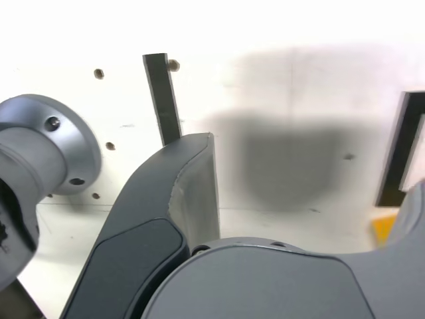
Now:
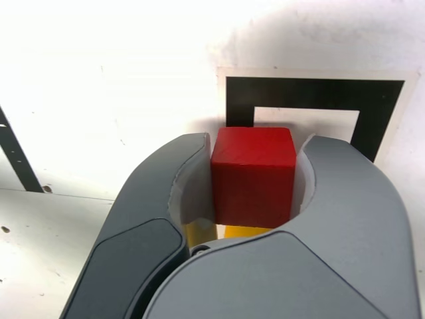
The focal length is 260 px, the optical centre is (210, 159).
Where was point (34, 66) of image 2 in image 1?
[227, 95]
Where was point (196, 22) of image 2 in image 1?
[389, 51]
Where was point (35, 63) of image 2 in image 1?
[229, 93]
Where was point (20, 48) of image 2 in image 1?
[220, 82]
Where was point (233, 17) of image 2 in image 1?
out of view
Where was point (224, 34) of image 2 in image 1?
[413, 58]
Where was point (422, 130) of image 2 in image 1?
out of view
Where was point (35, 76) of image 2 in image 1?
[225, 104]
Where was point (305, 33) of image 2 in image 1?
out of view
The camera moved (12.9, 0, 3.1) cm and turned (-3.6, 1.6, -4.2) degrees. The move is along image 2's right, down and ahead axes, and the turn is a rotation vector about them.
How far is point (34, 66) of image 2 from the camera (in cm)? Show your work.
Match in image 1: (227, 95)
Lens distortion: small
With the camera's turn undone = (227, 95) rotated by (3.6, -1.6, 4.2) degrees = (225, 79)
Parallax in x = 225 − 34 = 191 px
Pixels from centre = 225 − 210 = 15 px
Depth = (focal length × move right − pixels from centre × move ahead) ÷ parallax = (260 × 12.9 − 15 × 3.1) ÷ 191 = (3354 − 46.5) ÷ 191 = 3307.5 ÷ 191 = 17.3 cm
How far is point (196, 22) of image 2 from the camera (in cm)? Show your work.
Match in image 1: (389, 51)
Lens distortion: small
With the camera's turn undone = (389, 51) rotated by (3.6, -1.6, 4.2) degrees = (391, 47)
Parallax in x = 391 − 196 = 195 px
Pixels from centre = 391 − 210 = 181 px
Depth = (focal length × move right − pixels from centre × move ahead) ÷ parallax = (260 × 12.9 − 181 × 3.1) ÷ 195 = (3354 − 561.1) ÷ 195 = 2792.9 ÷ 195 = 14.3 cm
